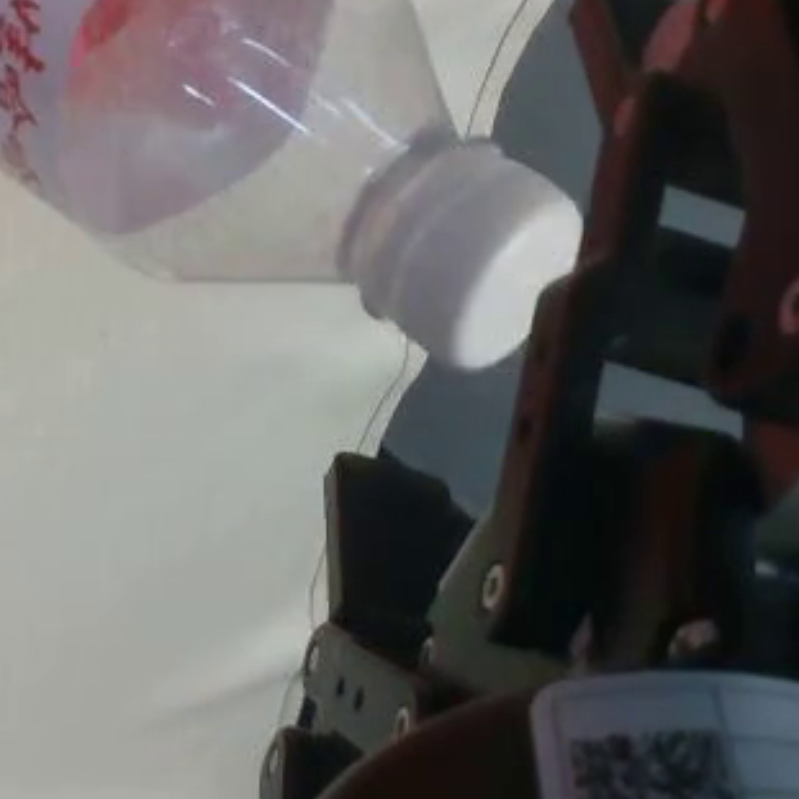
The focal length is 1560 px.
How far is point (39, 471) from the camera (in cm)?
60.7
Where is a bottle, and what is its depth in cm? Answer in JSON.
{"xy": [155, 32], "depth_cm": 23.9}
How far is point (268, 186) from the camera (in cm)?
24.3
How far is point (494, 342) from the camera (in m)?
0.242
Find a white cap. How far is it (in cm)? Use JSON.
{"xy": [463, 232], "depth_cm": 23.2}
